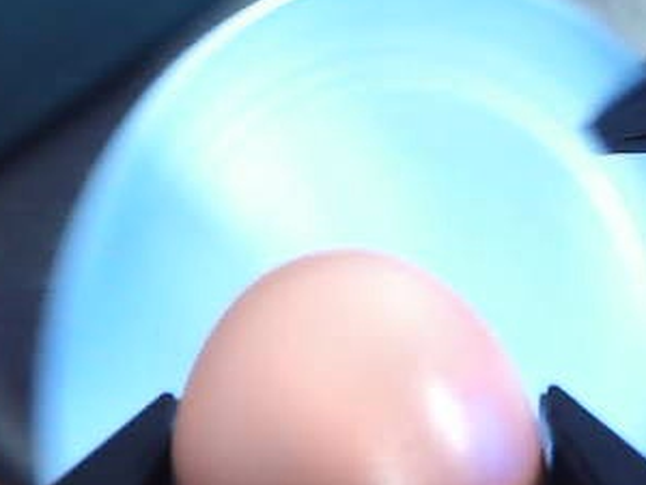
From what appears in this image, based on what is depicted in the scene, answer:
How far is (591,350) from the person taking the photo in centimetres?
29.0

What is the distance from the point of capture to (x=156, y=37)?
1.198 ft

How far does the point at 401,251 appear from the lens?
0.919ft

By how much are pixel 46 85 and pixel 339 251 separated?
0.26 metres

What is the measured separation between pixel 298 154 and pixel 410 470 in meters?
0.18

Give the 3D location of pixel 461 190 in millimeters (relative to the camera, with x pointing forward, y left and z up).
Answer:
(283, -41, 15)

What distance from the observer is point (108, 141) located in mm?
351

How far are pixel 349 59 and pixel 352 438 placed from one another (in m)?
0.18

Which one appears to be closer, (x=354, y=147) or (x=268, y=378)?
(x=268, y=378)

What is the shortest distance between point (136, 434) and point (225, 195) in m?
0.16

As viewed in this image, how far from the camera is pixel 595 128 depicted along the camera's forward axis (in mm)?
277

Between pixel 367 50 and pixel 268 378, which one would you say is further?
pixel 367 50

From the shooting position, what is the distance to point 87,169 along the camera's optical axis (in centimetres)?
34.6

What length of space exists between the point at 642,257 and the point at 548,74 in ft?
0.21

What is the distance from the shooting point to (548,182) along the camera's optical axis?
11.33 inches

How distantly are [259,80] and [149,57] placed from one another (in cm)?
11.7

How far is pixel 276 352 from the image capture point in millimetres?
103

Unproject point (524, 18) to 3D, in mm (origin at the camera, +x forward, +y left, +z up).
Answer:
(268, -56, 63)

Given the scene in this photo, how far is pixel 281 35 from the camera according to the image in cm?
25.3

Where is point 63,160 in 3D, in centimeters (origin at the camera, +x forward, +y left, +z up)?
(34.5, 9.0, 2.9)
